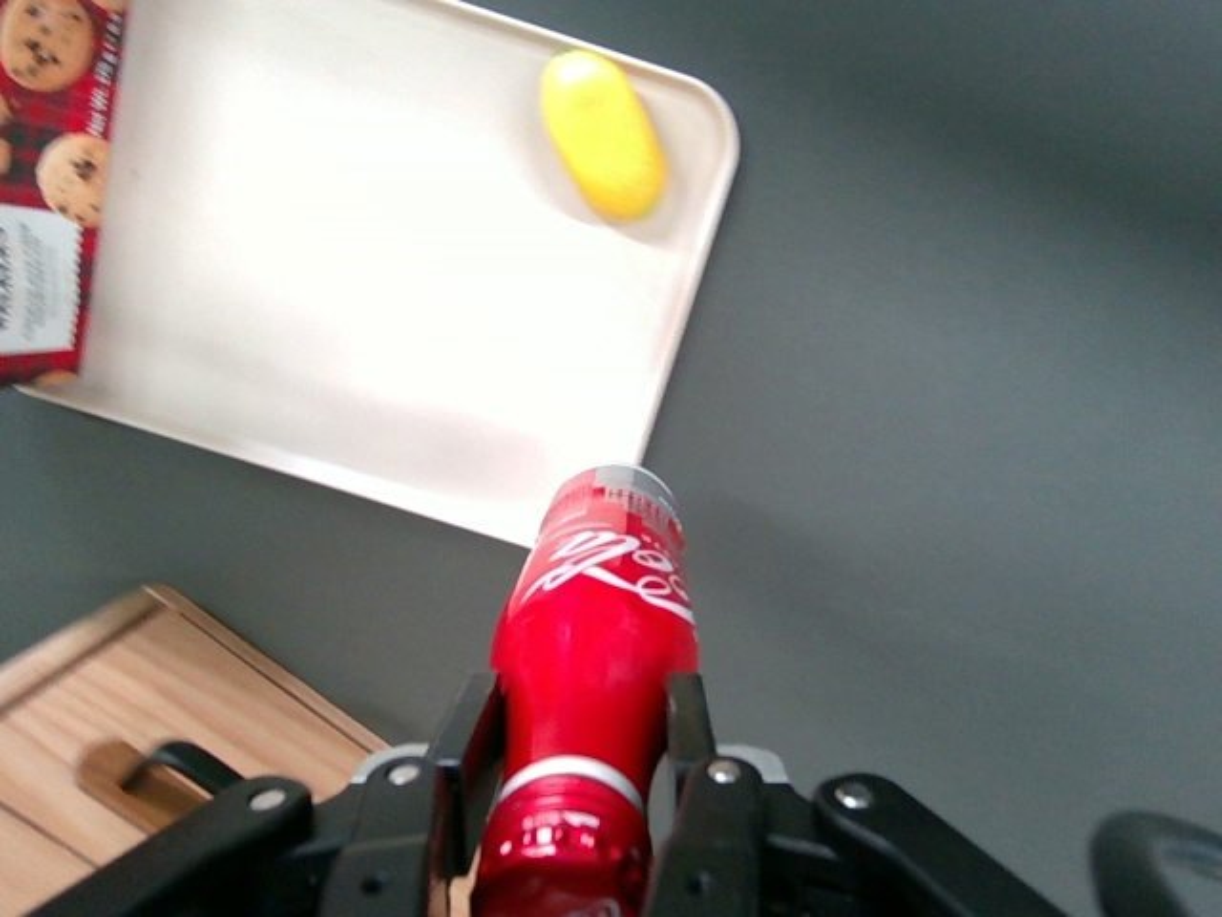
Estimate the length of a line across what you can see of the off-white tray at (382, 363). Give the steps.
True size ≈ 32.1 cm
Edge pixels: (111, 157), (681, 332)
Size in pixels = √((681 − 111)² + (332 − 157)²) = 596 px
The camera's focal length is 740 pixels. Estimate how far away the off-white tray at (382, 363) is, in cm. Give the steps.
Depth = focal length × true size / size in pixels = 740 × 32.1 / 596 = 39.9 cm
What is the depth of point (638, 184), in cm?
34.5
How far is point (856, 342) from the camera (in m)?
0.403
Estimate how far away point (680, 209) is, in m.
0.388
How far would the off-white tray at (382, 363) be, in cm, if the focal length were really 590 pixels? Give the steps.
Depth = focal length × true size / size in pixels = 590 × 32.1 / 596 = 31.8 cm
